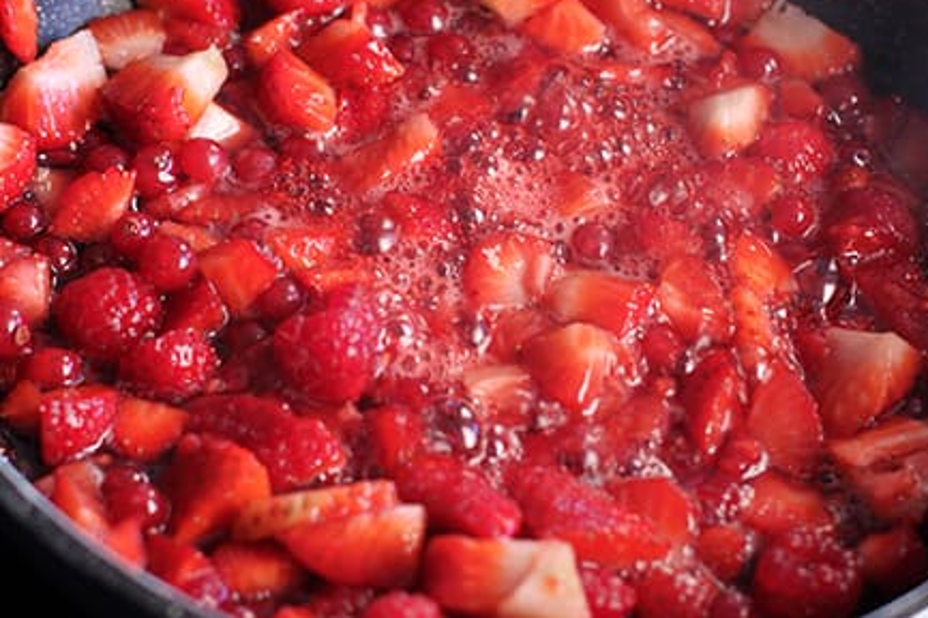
Let me know whether the chopped strawberry @ 311,507 is farther from the camera than 30 centimetres. Return a boolean.
=> True
how far between the spot at 710,241 and the chopped strawberry @ 311,507
Report lengths in cm. Number only.
=> 11.5
how far is the whole raspberry @ 106,312 from the spot at 146,333 in real life
Report lengths in cm. Number only.
=> 0.9
